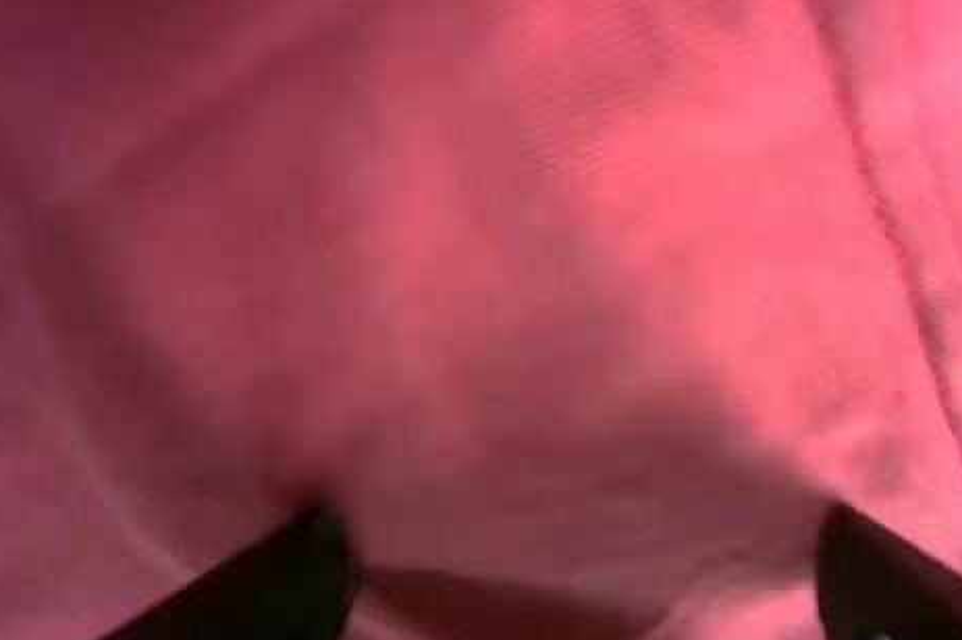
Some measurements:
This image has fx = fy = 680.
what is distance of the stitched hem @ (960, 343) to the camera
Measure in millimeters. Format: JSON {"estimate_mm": 79}
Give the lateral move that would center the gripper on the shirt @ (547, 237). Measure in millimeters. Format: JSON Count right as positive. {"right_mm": -3}
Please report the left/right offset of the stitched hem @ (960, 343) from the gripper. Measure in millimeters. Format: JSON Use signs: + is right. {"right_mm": 45}
